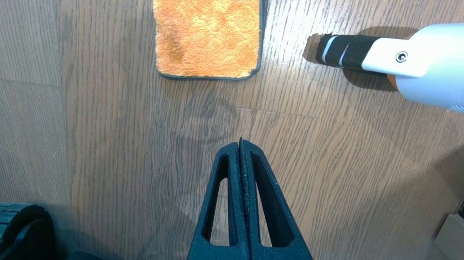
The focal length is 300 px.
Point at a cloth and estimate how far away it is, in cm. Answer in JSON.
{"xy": [207, 34], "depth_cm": 38.9}
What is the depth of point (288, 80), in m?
0.413
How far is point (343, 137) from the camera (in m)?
0.439
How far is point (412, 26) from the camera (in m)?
0.384
